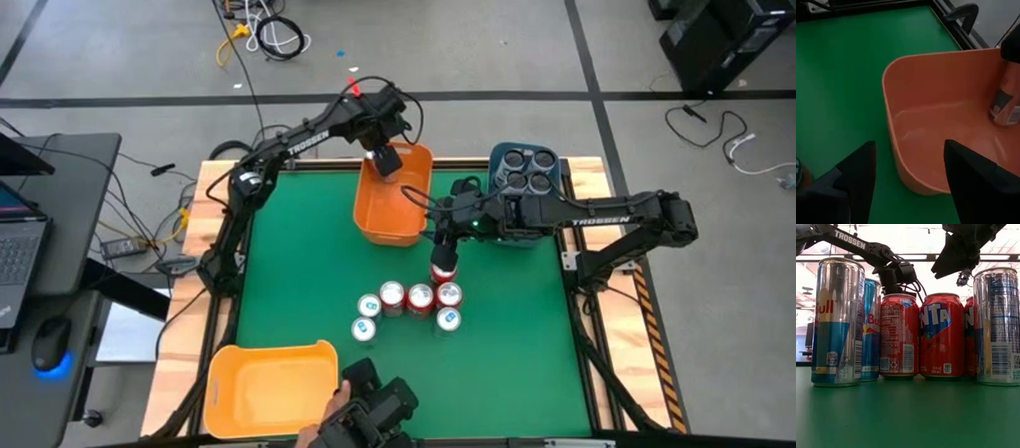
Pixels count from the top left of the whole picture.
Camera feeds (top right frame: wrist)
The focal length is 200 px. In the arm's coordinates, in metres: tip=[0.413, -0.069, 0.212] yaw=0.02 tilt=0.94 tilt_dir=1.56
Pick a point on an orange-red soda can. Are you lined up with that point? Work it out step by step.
Orange-red soda can: at (1010, 94)
Where the gripper would land if lowered straight down: (887, 210)
Offset right in the picture: about 0.189 m
Offset up in the picture: about 0.155 m
Picture right, in the arm's axes = (cos(yaw), sin(yaw)) = (cos(0.02), sin(0.02)) = (1.000, 0.020)
Picture up, in the arm's axes = (-sin(yaw), cos(yaw)) = (-0.020, 1.000)
Move = offset right * picture right + offset up * picture up = 0.189 * (1.000, 0.020) + 0.155 * (-0.020, 1.000) = (0.186, 0.159) m
Goal = tip + move = (0.413, -0.069) + (0.186, 0.159) = (0.599, 0.090) m
Length of the move = sqrt(0.186^2 + 0.159^2) = 0.245 m
Lined up (within 0.02 m)? 0.245 >= 0.02, so no
